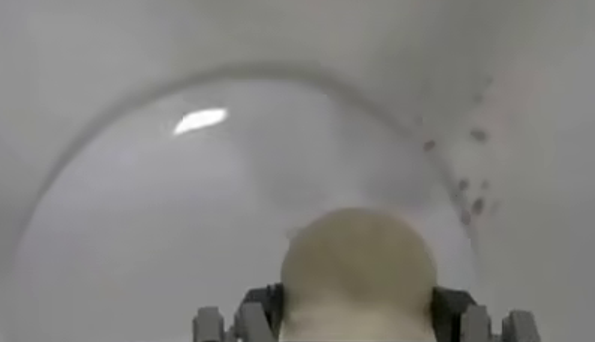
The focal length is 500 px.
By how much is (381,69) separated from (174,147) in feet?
0.495

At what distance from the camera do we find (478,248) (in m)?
0.335

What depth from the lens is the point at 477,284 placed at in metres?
0.333

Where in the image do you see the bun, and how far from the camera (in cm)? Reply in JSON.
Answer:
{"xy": [357, 273], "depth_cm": 22.3}

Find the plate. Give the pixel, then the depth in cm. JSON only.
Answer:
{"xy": [116, 263], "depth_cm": 31.9}

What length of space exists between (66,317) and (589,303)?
13.99 inches

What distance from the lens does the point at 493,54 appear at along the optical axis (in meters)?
0.361

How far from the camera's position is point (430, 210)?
338 mm

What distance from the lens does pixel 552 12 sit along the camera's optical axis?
368mm

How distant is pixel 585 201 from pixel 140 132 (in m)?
0.318

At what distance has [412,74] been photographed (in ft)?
1.167

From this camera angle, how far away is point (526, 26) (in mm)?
365

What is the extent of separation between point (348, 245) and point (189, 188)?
0.140 meters

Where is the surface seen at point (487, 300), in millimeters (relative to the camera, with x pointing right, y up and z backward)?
(132, -90, -332)

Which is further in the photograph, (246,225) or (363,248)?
(246,225)

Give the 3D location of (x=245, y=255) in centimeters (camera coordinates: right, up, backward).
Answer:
(-3.4, -5.6, -32.9)

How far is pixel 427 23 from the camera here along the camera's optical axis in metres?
0.361

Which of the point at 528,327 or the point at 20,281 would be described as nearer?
the point at 528,327

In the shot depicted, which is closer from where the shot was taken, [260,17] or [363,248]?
[363,248]
